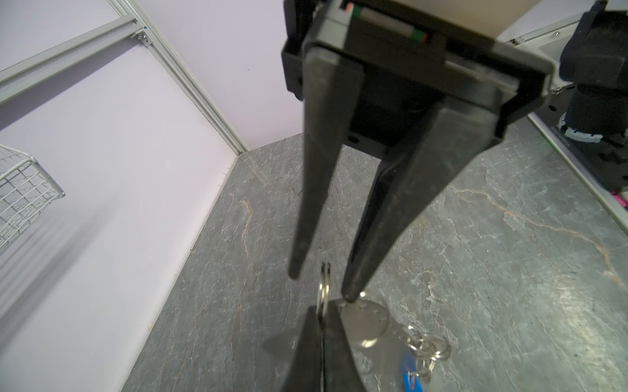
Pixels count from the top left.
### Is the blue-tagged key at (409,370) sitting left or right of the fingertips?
To bring the tool in line with the blue-tagged key at (409,370), nudge it right.

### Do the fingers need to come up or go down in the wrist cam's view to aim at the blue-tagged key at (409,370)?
Pointing the TCP at the blue-tagged key at (409,370) means moving it in the image down.

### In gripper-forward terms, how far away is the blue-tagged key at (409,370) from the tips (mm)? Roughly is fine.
The fingertips would come level with the blue-tagged key at (409,370) after a forward move of 69 mm.

